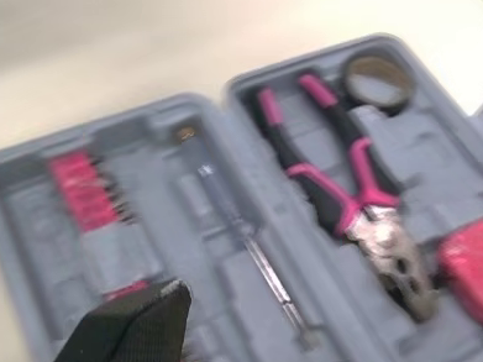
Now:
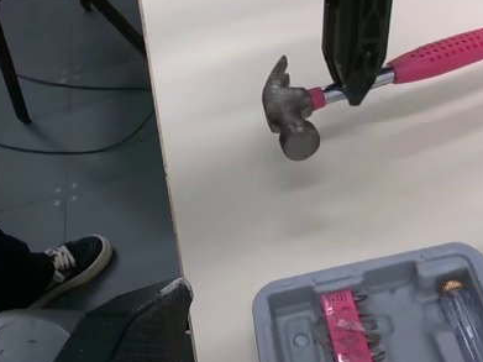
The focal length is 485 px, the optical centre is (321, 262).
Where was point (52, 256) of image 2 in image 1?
out of view
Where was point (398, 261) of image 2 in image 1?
[128, 116]
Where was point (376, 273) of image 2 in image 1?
[108, 133]
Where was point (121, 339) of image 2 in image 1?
on the gripper
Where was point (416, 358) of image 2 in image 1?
[162, 204]
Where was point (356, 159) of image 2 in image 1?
[76, 33]
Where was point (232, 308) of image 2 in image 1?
out of view
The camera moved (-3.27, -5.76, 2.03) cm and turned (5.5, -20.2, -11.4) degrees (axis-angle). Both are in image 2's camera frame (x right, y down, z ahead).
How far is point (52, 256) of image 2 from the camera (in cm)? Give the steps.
Same point in image 1: out of view, so can't triangulate
Depth ~ 110.4 cm
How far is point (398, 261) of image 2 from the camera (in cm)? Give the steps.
Same point in image 1: (128, 116)
Lens distortion: small
Corrected for the turn = (128, 116) rotated by (-5.5, 20.2, 11.4) degrees = (335, 157)
Disparity in y = 157 - 261 = -104 px
Pixels from centre = 157 - 262 = -105 px
Depth = (focal length * move down - pixels from centre * move ahead) / disparity = (485 * (-5.76) - (-105) * 2.03) / (-104) = (-2793.6 - (-213.15)) / (-104) = -2580.45 / (-104) = 24.8 cm
